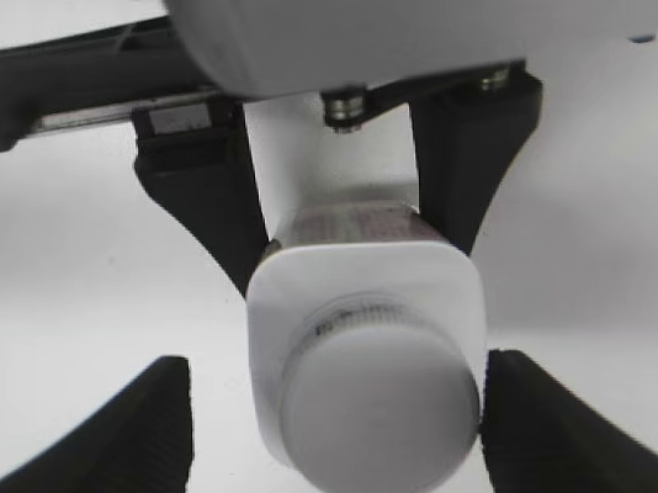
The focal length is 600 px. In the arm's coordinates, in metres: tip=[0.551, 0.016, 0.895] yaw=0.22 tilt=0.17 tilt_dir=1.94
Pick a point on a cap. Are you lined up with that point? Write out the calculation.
Cap: pixel (378, 429)
Where the gripper would land: (339, 400)
Gap right in the image ≈ 0.007 m
Gap up in the image ≈ -0.001 m
Image right, in the arm's axes = (cos(yaw), sin(yaw)) = (cos(0.22), sin(0.22)) = (0.976, 0.218)
Image up, in the arm's axes = (-sin(yaw), cos(yaw)) = (-0.218, 0.976)
Move = gap right * image right + gap up * image up = 0.007 * (0.976, 0.218) + (-0.001) * (-0.218, 0.976) = (0.007, 0.001) m
Target = tip + move = (0.551, 0.016) + (0.007, 0.001) = (0.558, 0.017) m
Distance to move = sqrt(0.007^2 + 0.001^2) = 0.007 m
Lined up (within 0.02 m)? 0.007 < 0.02, so yes
